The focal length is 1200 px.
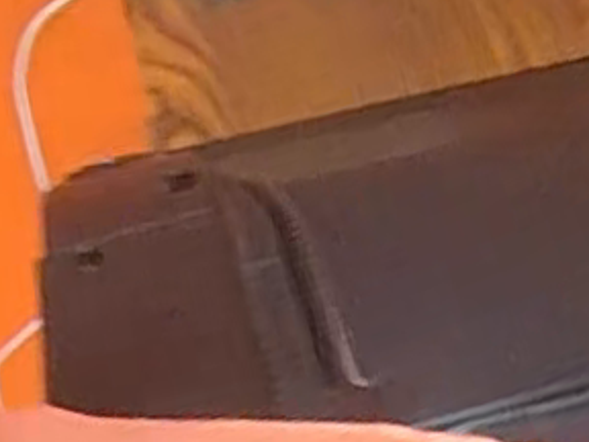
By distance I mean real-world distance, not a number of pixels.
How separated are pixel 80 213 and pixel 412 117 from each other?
5.71 inches

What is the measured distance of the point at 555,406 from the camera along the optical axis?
33.6 cm

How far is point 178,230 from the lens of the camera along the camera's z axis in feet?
1.199

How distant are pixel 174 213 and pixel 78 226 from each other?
0.033 meters

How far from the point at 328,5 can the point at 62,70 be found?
0.167m

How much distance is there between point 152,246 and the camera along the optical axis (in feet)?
1.198

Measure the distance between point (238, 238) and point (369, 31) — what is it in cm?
26.9

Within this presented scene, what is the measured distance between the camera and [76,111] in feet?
2.342

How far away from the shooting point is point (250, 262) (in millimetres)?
377

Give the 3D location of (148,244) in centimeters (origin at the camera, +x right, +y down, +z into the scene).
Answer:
(-4.4, 0.7, 36.5)

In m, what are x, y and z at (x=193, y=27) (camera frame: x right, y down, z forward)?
(-0.051, -0.098, 0.604)

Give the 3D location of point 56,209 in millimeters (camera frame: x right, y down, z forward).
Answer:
(-76, -4, 391)

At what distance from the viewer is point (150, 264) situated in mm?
368

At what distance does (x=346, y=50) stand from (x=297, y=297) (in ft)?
0.850

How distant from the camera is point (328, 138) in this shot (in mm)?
468

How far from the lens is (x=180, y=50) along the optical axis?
2.028 feet

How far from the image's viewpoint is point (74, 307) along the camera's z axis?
37.1 cm
